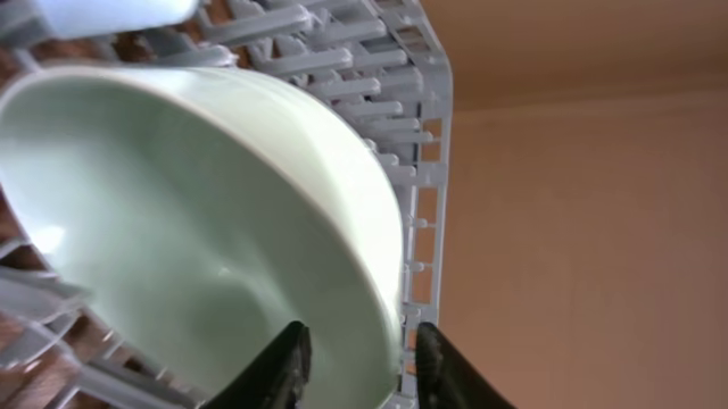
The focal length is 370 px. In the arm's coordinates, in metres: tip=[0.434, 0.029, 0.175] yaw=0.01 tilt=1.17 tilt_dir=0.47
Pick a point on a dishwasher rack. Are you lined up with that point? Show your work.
Dishwasher rack: at (362, 67)
Spot straight below the gripper: (19, 275)
Error right in the picture ≈ 0.286 m
Error up in the picture ≈ 0.185 m
Picture right, in the arm's axes = (cos(yaw), sin(yaw)) = (cos(0.01), sin(0.01)) = (1.000, 0.010)
Picture up, in the arm's axes = (-sin(yaw), cos(yaw)) = (-0.010, 1.000)
Move = error right × picture right + error up × picture up = 0.286 × (1.000, 0.010) + 0.185 × (-0.010, 1.000) = (0.284, 0.188) m
Target = tip + move = (0.434, 0.029) + (0.284, 0.188) = (0.718, 0.217) m
Distance to move = √(0.284² + 0.188²) = 0.341 m
Lined up (within 0.02 m)? 0.341 ≥ 0.02, so no
